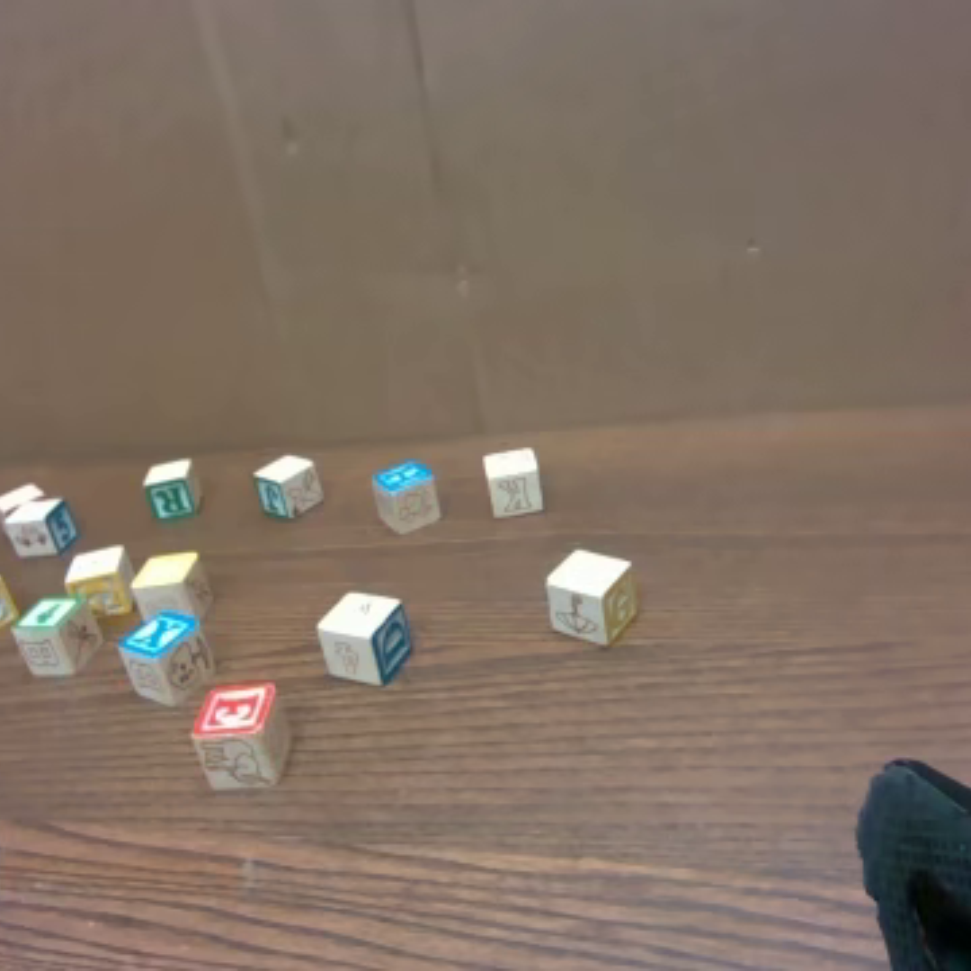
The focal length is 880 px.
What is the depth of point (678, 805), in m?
0.313
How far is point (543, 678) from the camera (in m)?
0.389
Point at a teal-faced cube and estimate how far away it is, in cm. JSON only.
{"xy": [365, 632], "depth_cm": 39.6}
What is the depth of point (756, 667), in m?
0.370
